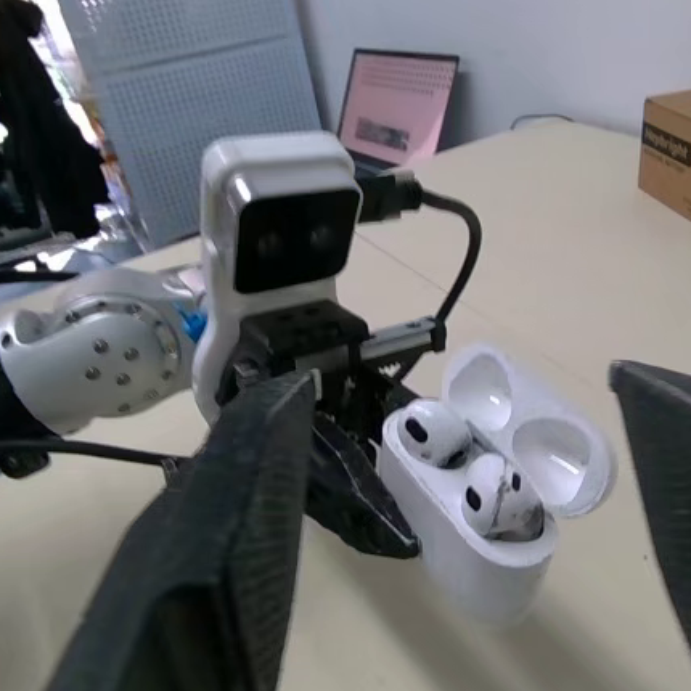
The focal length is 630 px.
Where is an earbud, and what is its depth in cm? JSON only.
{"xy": [503, 510], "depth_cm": 13.6}
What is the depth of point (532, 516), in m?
0.143
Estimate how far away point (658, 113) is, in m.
0.623
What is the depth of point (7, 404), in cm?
25.6
